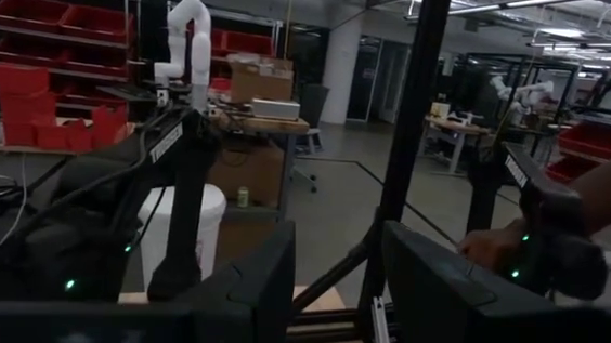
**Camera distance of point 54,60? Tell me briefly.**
The range from the camera to point 54,60 is 3.96 m.

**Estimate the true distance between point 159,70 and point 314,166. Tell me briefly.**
Point 159,70 and point 314,166 are 3.11 m apart.

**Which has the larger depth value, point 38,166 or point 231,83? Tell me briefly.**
Of point 38,166 and point 231,83, the one with the larger depth is point 38,166.

